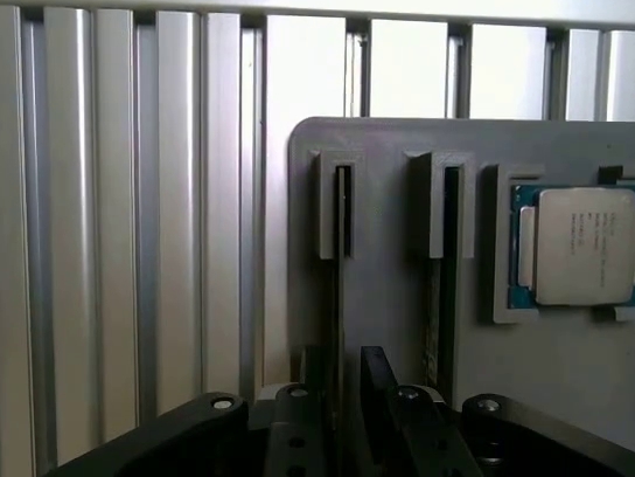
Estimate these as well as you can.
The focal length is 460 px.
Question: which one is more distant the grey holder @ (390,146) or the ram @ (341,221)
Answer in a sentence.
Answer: In terms of distance to the camera, between the grey holder @ (390,146) and the ram @ (341,221) the larger belongs to the grey holder.

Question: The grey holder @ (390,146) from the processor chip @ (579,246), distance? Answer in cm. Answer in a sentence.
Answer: In the real scene, the grey holder @ (390,146) and the processor chip @ (579,246) are separated by 7.6 cm, point to point.

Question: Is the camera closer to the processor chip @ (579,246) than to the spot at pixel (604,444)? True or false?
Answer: false

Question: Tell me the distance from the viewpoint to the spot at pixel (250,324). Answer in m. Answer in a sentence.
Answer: The spot at pixel (250,324) has a depth from the camera of 0.180 m.

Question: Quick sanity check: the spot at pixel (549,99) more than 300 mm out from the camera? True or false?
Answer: false

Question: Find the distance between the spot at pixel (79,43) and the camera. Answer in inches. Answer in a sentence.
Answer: Seen from the camera, the spot at pixel (79,43) lies at a depth of 6.6 in.

